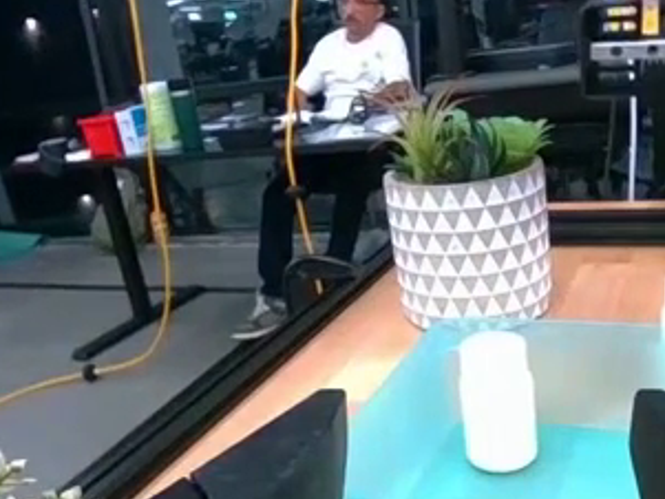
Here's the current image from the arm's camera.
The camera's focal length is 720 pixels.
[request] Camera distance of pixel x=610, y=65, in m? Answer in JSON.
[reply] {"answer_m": 0.426}
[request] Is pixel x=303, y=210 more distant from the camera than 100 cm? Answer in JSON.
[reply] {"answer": true}
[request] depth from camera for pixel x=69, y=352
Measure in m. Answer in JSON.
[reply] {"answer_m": 2.906}
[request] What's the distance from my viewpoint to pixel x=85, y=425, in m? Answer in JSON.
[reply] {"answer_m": 2.281}
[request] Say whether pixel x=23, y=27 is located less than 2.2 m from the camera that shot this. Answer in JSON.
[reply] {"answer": false}
